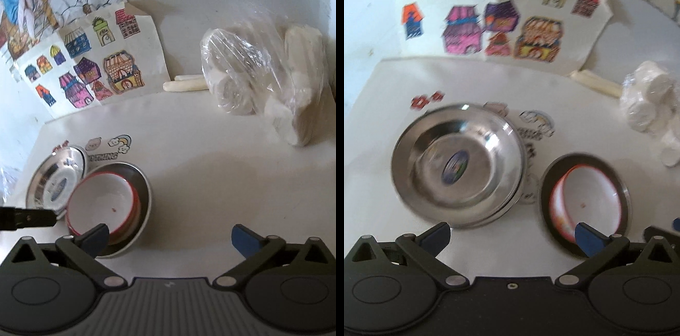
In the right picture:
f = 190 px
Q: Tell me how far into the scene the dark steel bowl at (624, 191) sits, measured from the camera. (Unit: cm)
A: That's 21.7 cm.
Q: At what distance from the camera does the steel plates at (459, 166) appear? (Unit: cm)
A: I'd say 24.1 cm.
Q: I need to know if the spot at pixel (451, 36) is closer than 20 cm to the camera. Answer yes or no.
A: no
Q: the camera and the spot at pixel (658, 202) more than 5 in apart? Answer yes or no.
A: yes
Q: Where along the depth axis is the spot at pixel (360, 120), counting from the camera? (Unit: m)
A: About 0.250 m.
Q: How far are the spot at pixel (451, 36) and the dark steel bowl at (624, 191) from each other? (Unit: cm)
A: Just about 39.0 cm.
